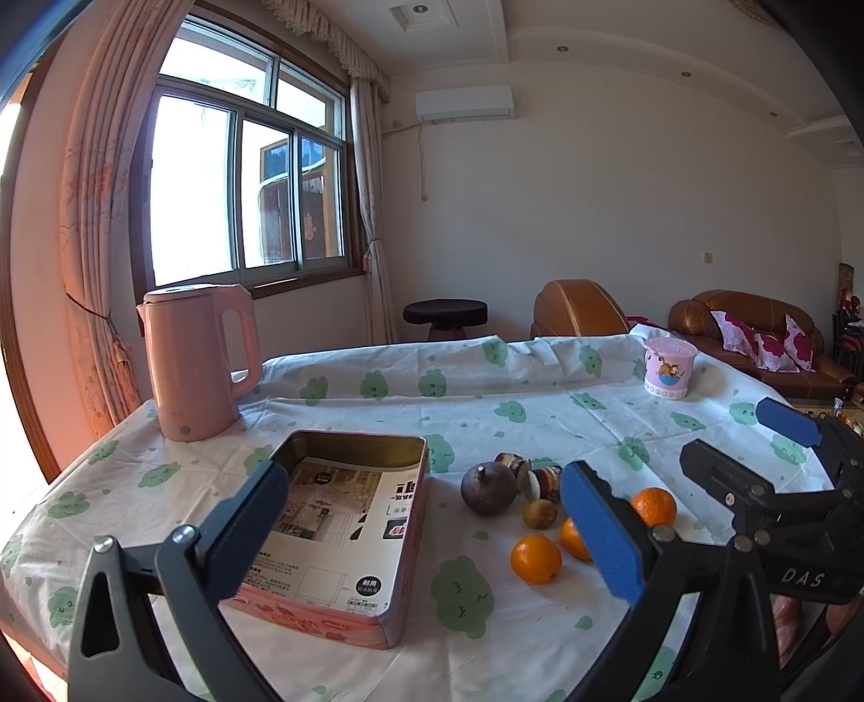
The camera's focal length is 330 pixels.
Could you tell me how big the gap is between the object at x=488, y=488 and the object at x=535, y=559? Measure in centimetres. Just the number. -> 5.1
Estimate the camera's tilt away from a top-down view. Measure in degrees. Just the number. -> 73
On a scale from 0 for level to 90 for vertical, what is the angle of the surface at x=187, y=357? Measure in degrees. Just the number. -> 88
